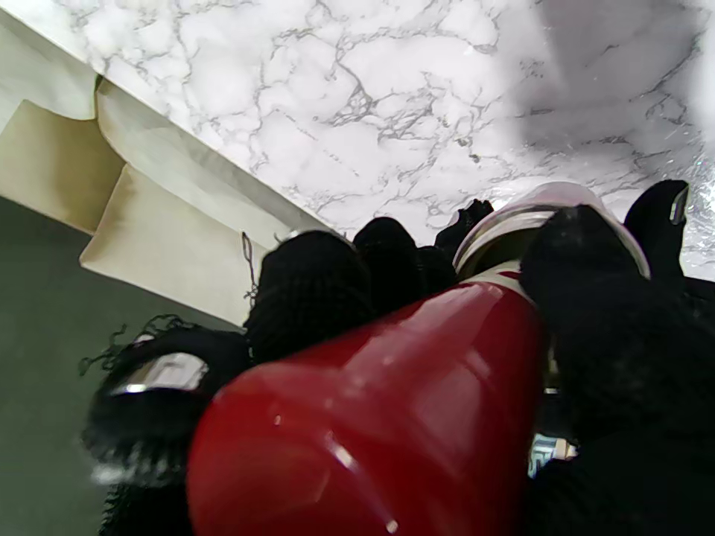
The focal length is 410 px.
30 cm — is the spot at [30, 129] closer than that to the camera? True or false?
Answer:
false
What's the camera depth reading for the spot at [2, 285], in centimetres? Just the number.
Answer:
45.9
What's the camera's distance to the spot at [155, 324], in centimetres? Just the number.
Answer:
61.3
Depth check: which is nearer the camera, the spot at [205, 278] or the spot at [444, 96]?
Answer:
spot at [444, 96]
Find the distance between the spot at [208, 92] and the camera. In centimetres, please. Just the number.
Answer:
39.0
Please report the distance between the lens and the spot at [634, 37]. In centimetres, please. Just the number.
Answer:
23.3
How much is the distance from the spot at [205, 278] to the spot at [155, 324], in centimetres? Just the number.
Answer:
10.2
